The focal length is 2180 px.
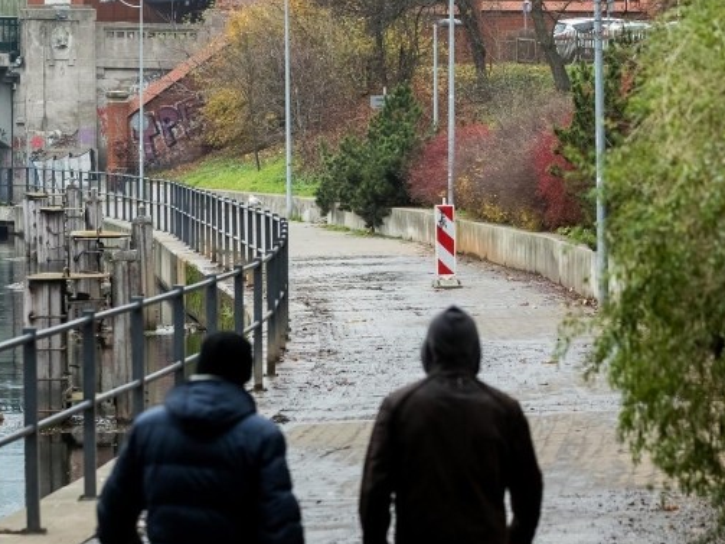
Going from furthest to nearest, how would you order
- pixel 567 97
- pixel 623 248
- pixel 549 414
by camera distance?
pixel 567 97 > pixel 549 414 > pixel 623 248

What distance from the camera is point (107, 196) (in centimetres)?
6006

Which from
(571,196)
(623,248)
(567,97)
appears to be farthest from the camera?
(567,97)

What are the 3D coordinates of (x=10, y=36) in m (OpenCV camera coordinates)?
(-12.89, -8.62, 79.56)

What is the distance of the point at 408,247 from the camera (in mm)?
44268

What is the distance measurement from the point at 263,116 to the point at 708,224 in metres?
65.0

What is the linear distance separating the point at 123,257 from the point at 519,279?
6895 millimetres

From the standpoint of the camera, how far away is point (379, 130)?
51281mm

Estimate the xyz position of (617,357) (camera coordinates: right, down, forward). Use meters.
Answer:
(0.99, 0.33, 8.51)

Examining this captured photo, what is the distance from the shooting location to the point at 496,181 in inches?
1583

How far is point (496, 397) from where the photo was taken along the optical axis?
6.86 m

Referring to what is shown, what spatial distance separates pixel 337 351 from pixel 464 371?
1612cm

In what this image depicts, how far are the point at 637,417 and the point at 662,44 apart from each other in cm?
153

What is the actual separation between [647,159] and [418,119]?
4505cm

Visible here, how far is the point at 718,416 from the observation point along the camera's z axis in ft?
27.7

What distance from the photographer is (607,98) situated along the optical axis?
31541 millimetres

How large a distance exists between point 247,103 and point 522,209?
120 ft

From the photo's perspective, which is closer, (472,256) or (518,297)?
(518,297)

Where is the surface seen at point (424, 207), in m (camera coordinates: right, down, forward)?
(1.40, -1.46, 49.28)

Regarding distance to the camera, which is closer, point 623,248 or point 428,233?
point 623,248

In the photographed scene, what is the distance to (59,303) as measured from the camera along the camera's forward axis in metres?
26.9

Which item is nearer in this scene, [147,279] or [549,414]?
[549,414]

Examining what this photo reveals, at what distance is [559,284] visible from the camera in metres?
32.9
